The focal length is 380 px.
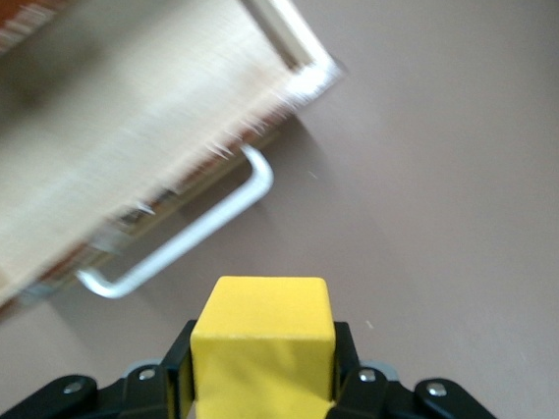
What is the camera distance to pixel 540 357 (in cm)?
44.9

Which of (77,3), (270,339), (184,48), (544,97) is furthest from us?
(544,97)

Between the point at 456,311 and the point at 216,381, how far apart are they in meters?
0.397

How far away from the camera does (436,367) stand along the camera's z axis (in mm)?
453

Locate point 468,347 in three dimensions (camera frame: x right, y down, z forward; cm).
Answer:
(22.9, 16.8, 45.0)

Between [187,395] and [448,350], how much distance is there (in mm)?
408

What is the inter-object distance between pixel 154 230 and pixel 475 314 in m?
0.393

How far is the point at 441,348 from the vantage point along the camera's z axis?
1.479ft

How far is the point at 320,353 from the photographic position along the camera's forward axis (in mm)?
129

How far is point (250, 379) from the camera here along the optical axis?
0.432ft

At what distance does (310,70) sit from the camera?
248 millimetres

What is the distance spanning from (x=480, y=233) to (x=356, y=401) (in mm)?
403

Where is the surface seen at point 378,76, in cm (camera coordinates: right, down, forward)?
(11.4, -15.3, 42.8)

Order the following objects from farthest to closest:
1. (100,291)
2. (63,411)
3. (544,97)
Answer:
1. (544,97)
2. (100,291)
3. (63,411)

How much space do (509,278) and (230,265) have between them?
0.333 meters

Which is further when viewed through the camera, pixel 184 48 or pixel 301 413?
pixel 184 48

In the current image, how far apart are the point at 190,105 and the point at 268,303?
213 millimetres

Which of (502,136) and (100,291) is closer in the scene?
(100,291)

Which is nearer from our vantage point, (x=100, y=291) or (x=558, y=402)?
(x=100, y=291)

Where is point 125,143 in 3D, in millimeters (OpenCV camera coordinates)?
(-127, -54, 317)

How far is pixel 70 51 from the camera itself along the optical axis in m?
0.310

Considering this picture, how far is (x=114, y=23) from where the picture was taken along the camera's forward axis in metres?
0.307

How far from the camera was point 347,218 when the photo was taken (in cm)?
44.1
